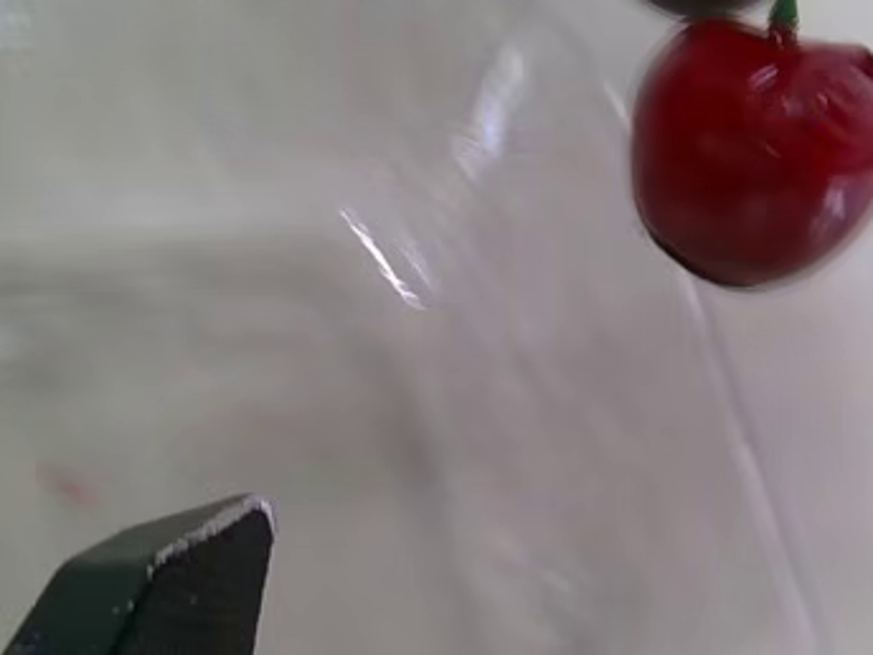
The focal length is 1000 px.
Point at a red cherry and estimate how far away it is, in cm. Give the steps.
Location: (767, 130)
Endpoints: (730, 286), (789, 31)
Span in pixels = sqrt((789 - 730)^2 + (286 - 31)^2) = 262 px
True span ≈ 2.7 cm
Depth = focal length * true span / span in pixels = 1000 * 2.7 / 262 = 10.3 cm
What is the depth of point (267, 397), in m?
0.19
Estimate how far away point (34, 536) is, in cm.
16.5
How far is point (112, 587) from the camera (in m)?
0.07
